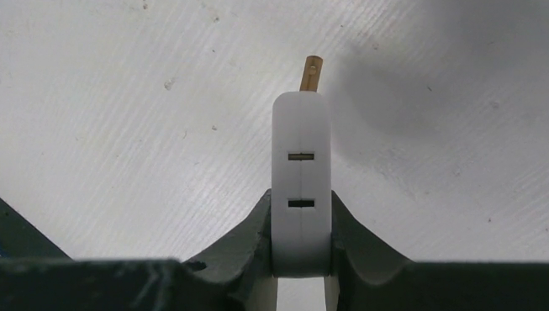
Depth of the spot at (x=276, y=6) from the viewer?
6.8 inches

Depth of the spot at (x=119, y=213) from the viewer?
10.4 inches

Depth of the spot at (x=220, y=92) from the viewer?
7.9 inches

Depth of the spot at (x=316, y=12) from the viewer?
6.5 inches

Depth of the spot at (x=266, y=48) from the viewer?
7.1 inches

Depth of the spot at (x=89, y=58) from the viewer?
8.7 inches

